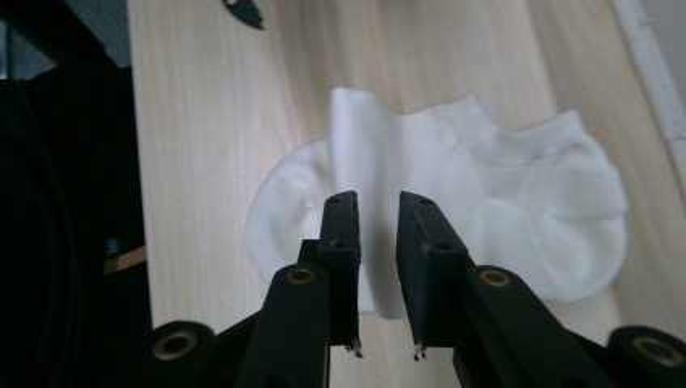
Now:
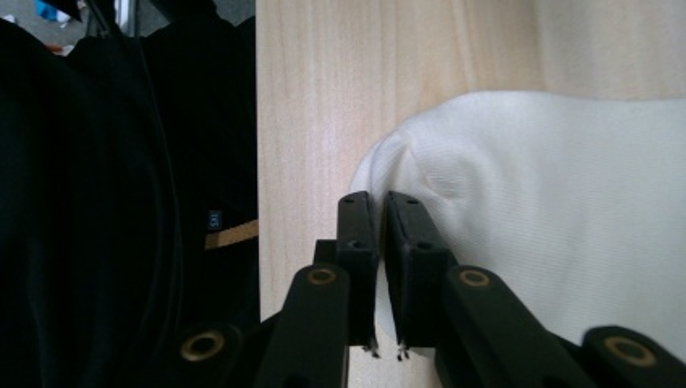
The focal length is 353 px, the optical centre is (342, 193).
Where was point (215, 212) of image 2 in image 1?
[114, 239]
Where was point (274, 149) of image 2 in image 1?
[156, 173]
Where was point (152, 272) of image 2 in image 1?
[48, 301]
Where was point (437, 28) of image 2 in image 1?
[273, 78]
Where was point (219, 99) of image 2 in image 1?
[111, 135]
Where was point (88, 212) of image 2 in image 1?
out of view
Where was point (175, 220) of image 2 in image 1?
[71, 250]
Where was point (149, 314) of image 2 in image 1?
[45, 343]
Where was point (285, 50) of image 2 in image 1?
[161, 95]
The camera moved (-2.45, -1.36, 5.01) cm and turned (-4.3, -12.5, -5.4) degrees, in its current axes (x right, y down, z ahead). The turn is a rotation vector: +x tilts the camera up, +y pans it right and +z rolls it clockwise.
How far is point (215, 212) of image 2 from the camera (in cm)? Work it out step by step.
In image 1: (114, 239)
Lens distortion: small
Without the rotation = (114, 239) rotated by (4.3, 12.5, 5.4) degrees = (210, 193)
Disparity in y = 193 - 212 = -19 px
Pixels from centre = 193 - 193 = 0 px
Depth = (focal length * move down - pixels from centre * move ahead) / disparity = (353 * (-1.36) - 0 * 5.01) / (-19) = (-480.08 - 0) / (-19) = -480.08 / (-19) = 25.3 cm
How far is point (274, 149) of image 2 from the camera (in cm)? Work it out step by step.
In image 1: (156, 173)
Lens distortion: small
Without the rotation = (156, 173) rotated by (4.3, 12.5, 5.4) degrees = (248, 136)
Disparity in x = 248 - 274 = -26 px
Pixels from centre = 248 - 342 = -94 px
Depth = (focal length * move right - pixels from centre * move ahead) / disparity = (353 * (-2.45) - (-94) * 5.01) / (-26) = (-864.85 - (-470.94)) / (-26) = -393.91 / (-26) = 15.2 cm
